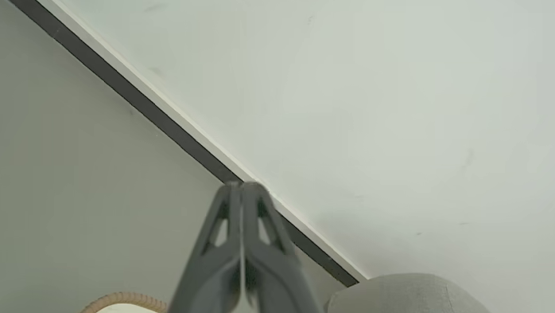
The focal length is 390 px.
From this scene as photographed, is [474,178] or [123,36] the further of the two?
[474,178]

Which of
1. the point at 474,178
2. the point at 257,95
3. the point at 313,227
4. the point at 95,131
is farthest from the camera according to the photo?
the point at 313,227

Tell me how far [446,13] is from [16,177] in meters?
0.707

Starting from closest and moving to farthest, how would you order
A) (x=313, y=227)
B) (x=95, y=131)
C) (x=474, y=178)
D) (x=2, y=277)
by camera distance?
(x=2, y=277) < (x=95, y=131) < (x=474, y=178) < (x=313, y=227)

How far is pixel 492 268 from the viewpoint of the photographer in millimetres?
998

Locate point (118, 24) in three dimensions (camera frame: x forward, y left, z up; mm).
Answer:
(686, 289, 243)

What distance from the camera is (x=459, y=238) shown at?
0.948 m

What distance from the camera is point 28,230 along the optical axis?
487 mm

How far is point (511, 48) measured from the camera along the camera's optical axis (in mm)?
685

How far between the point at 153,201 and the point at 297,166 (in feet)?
1.053

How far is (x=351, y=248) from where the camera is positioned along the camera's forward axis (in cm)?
99.5

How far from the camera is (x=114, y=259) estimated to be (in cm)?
57.0

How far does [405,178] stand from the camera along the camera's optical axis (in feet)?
2.804

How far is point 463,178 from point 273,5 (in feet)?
1.725

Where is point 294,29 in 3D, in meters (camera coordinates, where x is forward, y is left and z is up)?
(0.682, -0.029, 0.220)

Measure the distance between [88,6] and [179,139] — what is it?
310 mm

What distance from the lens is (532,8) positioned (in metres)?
0.646

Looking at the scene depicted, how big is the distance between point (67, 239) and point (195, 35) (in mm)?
407

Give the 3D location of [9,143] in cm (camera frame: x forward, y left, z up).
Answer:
(52.8, 39.3, 1.9)

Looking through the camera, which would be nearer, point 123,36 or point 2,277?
point 2,277

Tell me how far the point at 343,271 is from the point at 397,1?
676 mm

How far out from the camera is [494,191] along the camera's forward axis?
2.817ft
